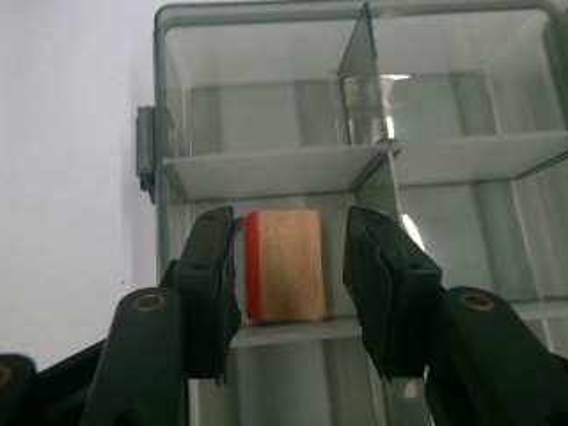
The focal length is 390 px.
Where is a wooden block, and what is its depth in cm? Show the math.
Location: (283, 231)
Opposite edges: (247, 267), (319, 263)
Size in the image = sqrt((319 - 247)**2 + (267 - 263)**2) = 72 px
Actual size ~ 2.1 cm
Distance = focal length * actual size / size in the image = 390 * 2.1 / 72 = 11.4 cm
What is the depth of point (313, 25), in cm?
12.2
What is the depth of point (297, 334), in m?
0.097
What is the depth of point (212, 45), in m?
0.127
